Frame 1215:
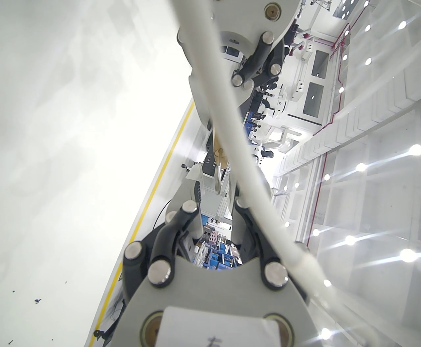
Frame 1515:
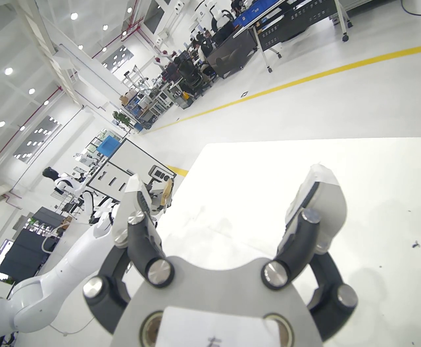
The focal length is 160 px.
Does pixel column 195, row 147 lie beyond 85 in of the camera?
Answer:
Yes.
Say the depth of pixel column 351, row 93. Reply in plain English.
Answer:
Depth: 49.7 in.
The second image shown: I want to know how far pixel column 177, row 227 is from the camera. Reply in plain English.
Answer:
Pixel column 177, row 227 sits about 23.1 in away.
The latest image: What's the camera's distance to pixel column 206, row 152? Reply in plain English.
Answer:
About 30.3 in from the camera.
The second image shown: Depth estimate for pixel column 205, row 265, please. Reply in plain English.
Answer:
Roughly 16.3 in from the viewpoint.
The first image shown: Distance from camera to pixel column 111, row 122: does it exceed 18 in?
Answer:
No.
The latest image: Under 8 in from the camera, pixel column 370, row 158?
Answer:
No.
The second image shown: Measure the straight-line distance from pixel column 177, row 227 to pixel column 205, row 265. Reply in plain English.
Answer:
Around 8.3 in, point to point.
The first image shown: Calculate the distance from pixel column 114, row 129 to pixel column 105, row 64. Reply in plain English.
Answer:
About 4.0 in.
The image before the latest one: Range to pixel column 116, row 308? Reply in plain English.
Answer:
I'd estimate 76.5 in.
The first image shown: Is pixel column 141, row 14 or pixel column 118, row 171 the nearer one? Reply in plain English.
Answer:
Pretty sure it's pixel column 141, row 14.
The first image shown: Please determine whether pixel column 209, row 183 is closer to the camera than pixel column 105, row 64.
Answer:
No.
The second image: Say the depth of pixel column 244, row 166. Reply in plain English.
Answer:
The camera is 21.3 in from pixel column 244, row 166.
